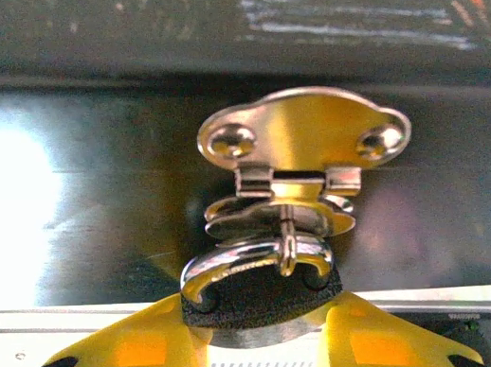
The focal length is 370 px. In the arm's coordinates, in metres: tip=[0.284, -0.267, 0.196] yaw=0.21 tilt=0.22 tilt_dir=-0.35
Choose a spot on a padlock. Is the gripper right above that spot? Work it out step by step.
Padlock: at (259, 299)
Going straight down, the gripper lands at: (206, 82)
Gap right in the picture ≈ -0.003 m
Gap up in the picture ≈ 0.021 m (measured parallel to the ground, though from here the point appears below the landing spot)
Picture right, in the arm's axes = (cos(yaw), sin(yaw)) = (cos(0.21), sin(0.21)) = (0.978, 0.208)
Picture up, in the arm's axes = (-sin(yaw), cos(yaw)) = (-0.208, 0.978)
Move = gap right × picture right + gap up × picture up = -0.003 × (0.978, 0.208) + 0.021 × (-0.208, 0.978) = (-0.007, 0.020) m
Target = tip + move = (0.284, -0.267) + (-0.007, 0.020) = (0.277, -0.247) m
Length of the move = √((-0.007)² + 0.020²) = 0.021 m
Lined up (within 0.02 m)? 0.021 ≥ 0.02, so no
